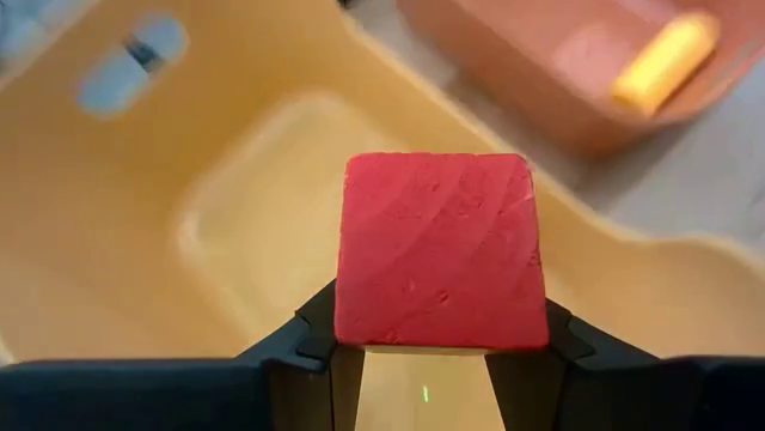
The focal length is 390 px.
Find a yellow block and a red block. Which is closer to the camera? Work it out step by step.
Yellow block: at (667, 60), depth ≈ 20.6 cm
Red block: at (442, 285), depth ≈ 6.6 cm
Depths: 6.6 < 20.6
Closer: red block
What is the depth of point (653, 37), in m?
0.239
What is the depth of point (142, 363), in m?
0.035
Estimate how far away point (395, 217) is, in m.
0.069
